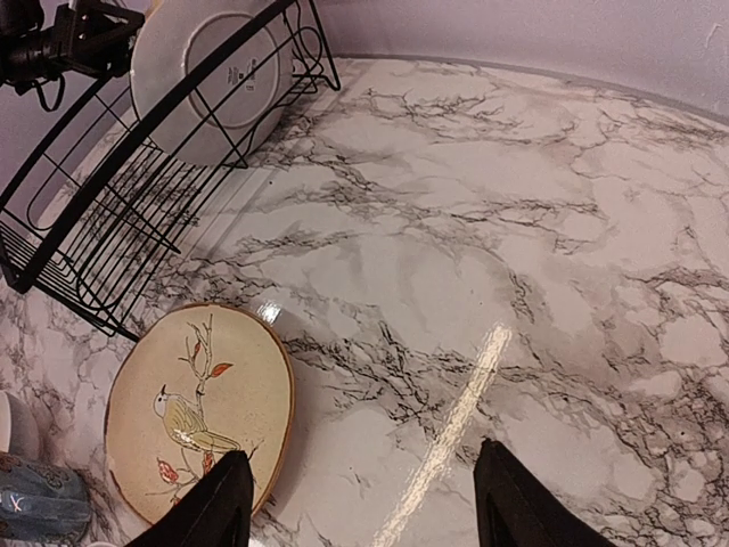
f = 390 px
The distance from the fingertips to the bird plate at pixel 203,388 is 24cm.
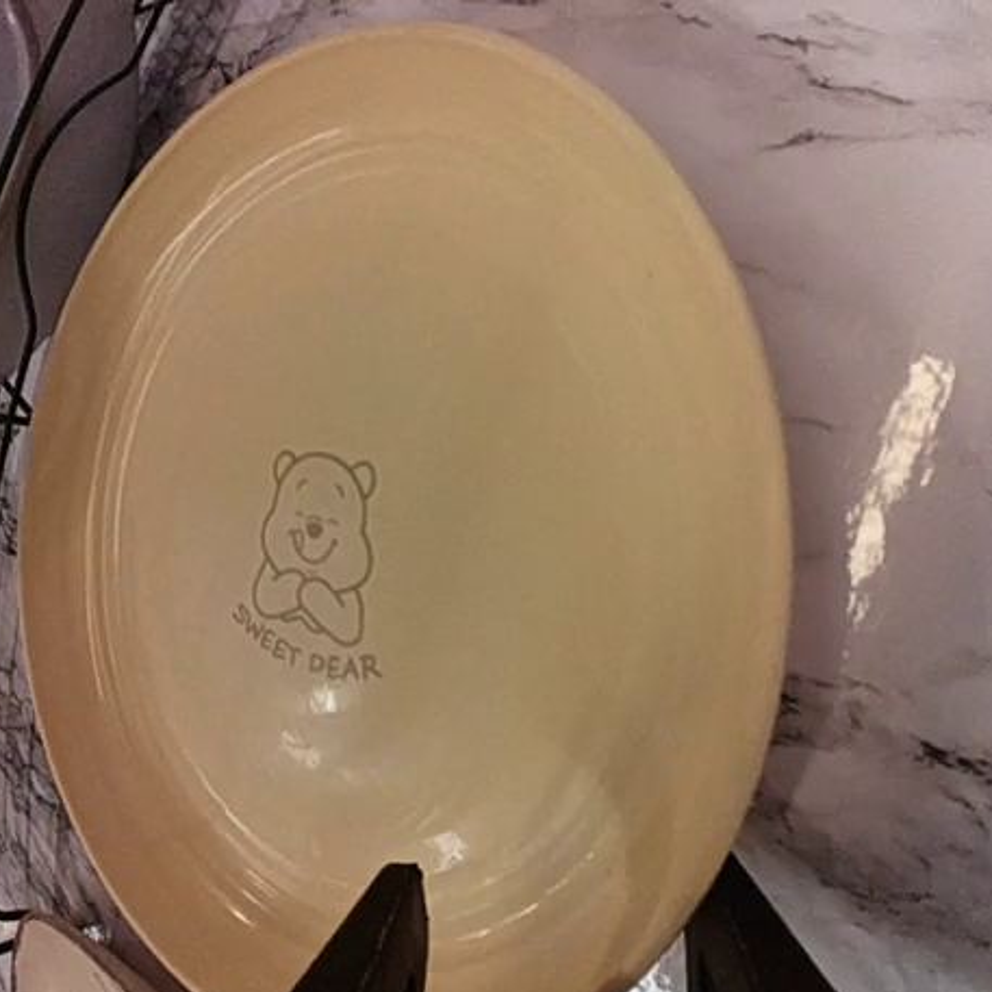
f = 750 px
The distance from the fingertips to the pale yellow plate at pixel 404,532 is 7cm.
